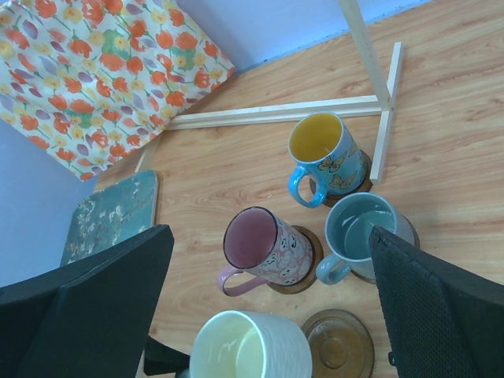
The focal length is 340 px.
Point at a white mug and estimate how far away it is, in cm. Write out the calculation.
Pixel: (252, 344)
Opposite edges: (194, 344), (308, 344)
Apparent span = 308 - 194 = 114 px
Actual span ≈ 11.6 cm
Depth = focal length · actual span / apparent span = 340 · 11.6 / 114 = 34.6 cm
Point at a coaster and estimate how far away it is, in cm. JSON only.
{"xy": [335, 332], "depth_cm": 46.1}
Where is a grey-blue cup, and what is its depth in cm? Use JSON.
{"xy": [363, 210], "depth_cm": 48.0}
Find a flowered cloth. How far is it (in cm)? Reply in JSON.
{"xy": [87, 68], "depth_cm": 66.1}
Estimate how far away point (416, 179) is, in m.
0.50
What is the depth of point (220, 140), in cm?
76.4
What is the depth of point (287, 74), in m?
0.75
